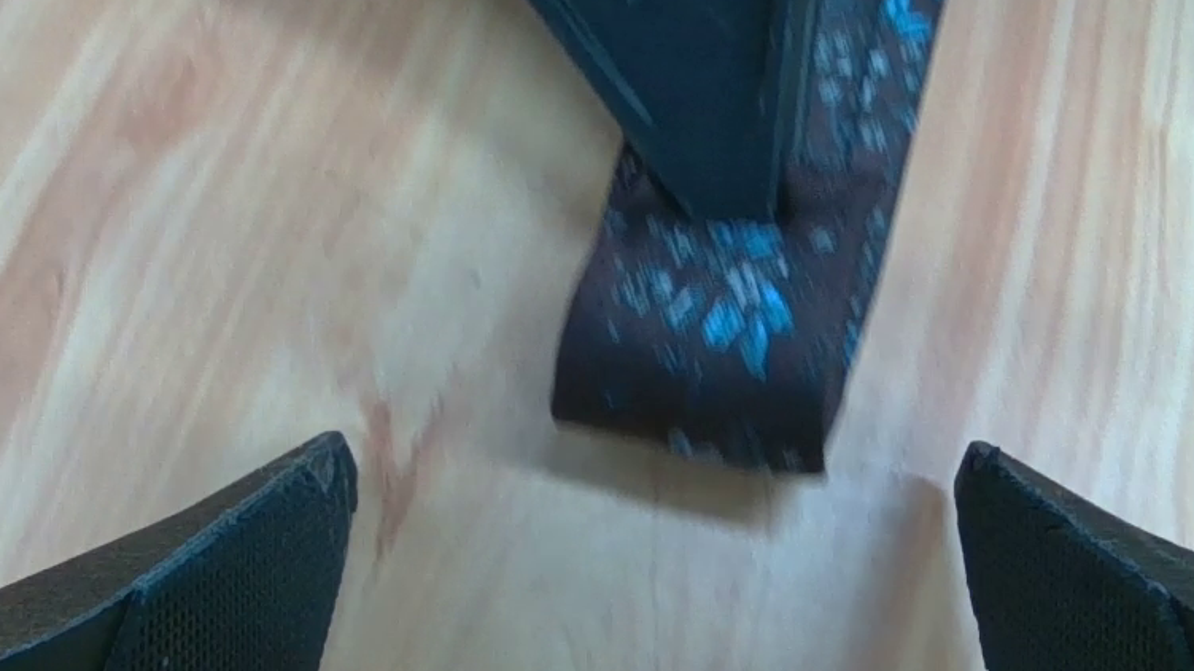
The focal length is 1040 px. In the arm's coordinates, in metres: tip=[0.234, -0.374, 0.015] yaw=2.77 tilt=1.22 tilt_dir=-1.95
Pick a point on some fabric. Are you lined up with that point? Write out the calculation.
Fabric: pixel (716, 318)
Going straight down, the gripper lands at: (650, 484)
Gap right in the image ≈ 0.008 m
Gap up in the image ≈ 0.018 m
Image right, in the arm's axes = (cos(yaw), sin(yaw)) = (cos(2.77), sin(2.77)) = (-0.932, 0.363)
Image up, in the arm's axes = (-sin(yaw), cos(yaw)) = (-0.363, -0.932)
Move = gap right × image right + gap up × image up = 0.008 × (-0.932, 0.363) + 0.018 × (-0.363, -0.932) = (-0.014, -0.014) m
Target = tip + move = (0.234, -0.374) + (-0.014, -0.014) = (0.220, -0.388) m
Length of the move = √((-0.014)² + (-0.014)²) = 0.01980 m
Lined up (within 0.02 m)? 0.01980 < 0.02, so yes
